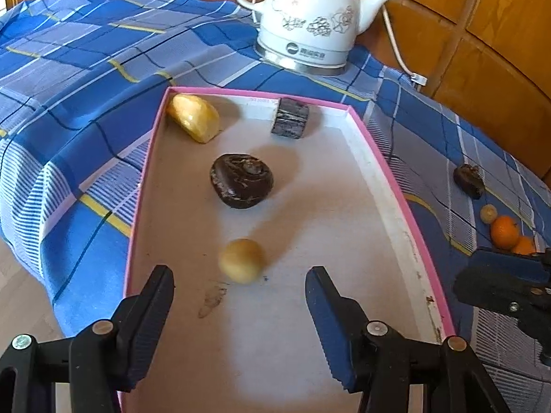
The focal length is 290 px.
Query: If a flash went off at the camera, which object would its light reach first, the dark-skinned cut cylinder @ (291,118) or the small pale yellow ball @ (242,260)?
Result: the small pale yellow ball
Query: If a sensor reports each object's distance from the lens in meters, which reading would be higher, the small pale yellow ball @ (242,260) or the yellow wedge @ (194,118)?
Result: the yellow wedge
